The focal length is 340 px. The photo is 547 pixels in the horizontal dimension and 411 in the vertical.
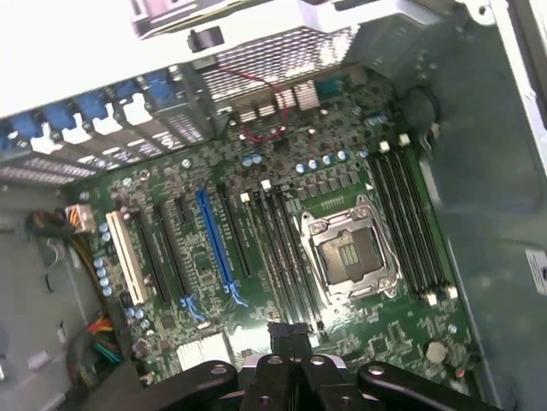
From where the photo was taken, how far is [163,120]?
226 millimetres

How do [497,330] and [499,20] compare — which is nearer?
[499,20]

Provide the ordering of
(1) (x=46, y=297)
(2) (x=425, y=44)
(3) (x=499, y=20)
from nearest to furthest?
(3) (x=499, y=20)
(2) (x=425, y=44)
(1) (x=46, y=297)

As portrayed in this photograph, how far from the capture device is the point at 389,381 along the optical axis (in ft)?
0.291

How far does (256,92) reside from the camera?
288mm

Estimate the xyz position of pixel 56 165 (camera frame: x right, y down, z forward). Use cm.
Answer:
(-16.4, -3.3, 25.3)

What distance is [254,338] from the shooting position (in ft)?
1.049

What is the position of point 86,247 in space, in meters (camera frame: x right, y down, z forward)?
(-0.173, 0.035, 0.311)

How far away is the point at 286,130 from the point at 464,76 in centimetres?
15.3

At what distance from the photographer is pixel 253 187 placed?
303 mm

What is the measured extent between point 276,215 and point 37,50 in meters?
0.289

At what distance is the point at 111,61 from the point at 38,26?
9.73 inches

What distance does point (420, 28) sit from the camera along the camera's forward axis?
200 millimetres

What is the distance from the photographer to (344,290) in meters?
0.319

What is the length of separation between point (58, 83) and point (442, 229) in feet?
1.059

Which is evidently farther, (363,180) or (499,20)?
(363,180)

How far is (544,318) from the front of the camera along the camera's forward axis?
22.5cm
